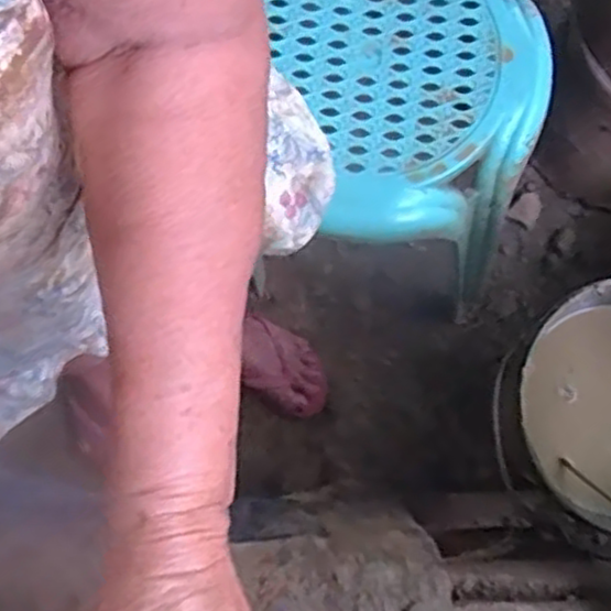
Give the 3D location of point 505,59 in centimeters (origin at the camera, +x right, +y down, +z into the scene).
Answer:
(18.2, -22.3, 67.9)

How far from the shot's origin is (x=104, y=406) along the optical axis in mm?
1046

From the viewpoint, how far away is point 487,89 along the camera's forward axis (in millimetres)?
679

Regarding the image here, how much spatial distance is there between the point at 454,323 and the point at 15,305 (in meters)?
0.755

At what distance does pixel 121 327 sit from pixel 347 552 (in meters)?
0.319

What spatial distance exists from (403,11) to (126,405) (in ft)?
1.752

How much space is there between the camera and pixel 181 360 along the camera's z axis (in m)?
0.297

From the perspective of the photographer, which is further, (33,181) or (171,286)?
(33,181)

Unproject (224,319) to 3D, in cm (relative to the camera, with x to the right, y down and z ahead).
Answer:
(-3.1, 0.5, 31.1)

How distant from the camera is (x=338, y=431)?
1.032 metres

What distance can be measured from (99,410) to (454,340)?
486 mm

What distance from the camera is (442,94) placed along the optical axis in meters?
0.689

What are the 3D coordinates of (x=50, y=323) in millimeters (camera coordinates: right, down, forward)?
(-170, 10, 547)

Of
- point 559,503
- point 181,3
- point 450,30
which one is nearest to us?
point 181,3

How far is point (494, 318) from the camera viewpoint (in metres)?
1.094

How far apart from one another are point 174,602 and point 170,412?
0.064 metres

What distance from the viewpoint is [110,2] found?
272mm

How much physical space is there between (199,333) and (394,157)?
1.369ft

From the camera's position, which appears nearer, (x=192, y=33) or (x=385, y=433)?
(x=192, y=33)

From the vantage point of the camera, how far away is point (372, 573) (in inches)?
21.11

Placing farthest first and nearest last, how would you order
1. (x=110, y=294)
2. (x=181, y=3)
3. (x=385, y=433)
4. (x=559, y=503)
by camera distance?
1. (x=385, y=433)
2. (x=559, y=503)
3. (x=110, y=294)
4. (x=181, y=3)

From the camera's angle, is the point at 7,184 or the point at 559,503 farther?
the point at 559,503

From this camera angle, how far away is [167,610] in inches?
11.05
